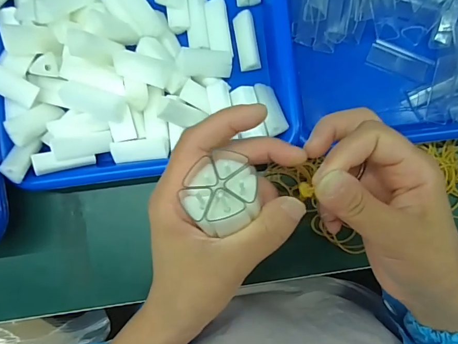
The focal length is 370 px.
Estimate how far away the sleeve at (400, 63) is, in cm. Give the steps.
Opposite edges: (369, 50), (431, 74)
True size ≈ 5.8 cm
Size in pixels = √((431 − 369)² + (74 − 50)²) = 66 px
Depth = focal length × true size ÷ size in pixels = 370 × 5.8 ÷ 66 = 32.5 cm
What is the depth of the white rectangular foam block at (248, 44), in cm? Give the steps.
Opposite edges: (241, 11), (251, 71)
True size ≈ 5.2 cm
Size in pixels = √((251 − 241)² + (71 − 11)²) = 61 px
Depth = focal length × true size ÷ size in pixels = 370 × 5.2 ÷ 61 = 31.5 cm
